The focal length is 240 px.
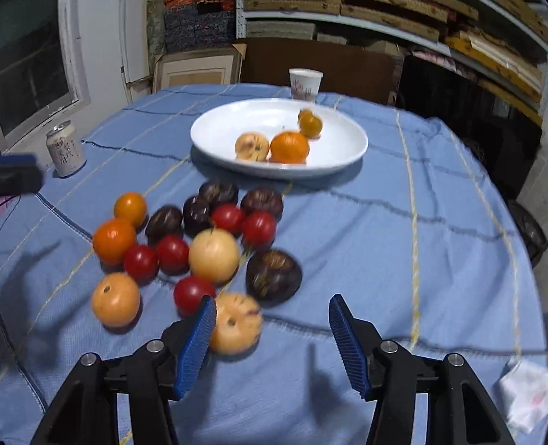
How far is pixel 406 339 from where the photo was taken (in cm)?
14.0

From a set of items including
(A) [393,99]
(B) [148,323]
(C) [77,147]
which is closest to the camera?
(B) [148,323]

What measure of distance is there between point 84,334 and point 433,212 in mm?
393

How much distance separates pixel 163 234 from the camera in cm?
19.2

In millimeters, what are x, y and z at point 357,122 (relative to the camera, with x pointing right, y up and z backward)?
(174, 211, -455)

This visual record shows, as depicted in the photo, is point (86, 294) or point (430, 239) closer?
point (86, 294)

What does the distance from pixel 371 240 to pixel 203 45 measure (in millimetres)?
1641

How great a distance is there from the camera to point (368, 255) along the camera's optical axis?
0.210 m

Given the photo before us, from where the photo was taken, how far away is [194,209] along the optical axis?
8.16 inches

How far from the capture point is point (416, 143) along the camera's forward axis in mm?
410

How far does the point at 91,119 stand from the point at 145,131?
44.46 inches

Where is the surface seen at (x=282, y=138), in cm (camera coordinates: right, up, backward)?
(0.9, 10.0, -27.4)

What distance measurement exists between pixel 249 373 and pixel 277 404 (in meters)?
0.029

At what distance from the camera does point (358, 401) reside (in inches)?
4.59

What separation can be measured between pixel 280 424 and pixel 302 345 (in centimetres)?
5.8

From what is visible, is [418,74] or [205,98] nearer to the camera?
[205,98]

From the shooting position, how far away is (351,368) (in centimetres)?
7.4

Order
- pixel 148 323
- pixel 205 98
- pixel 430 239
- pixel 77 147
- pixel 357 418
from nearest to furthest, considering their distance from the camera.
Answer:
pixel 357 418
pixel 148 323
pixel 430 239
pixel 77 147
pixel 205 98

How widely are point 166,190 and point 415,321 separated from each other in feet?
0.954

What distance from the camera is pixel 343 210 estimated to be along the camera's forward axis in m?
0.252

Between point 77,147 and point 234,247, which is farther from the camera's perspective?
point 77,147

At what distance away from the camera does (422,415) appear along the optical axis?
103 mm

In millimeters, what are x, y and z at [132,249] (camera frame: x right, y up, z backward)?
(-117, -21, -175)
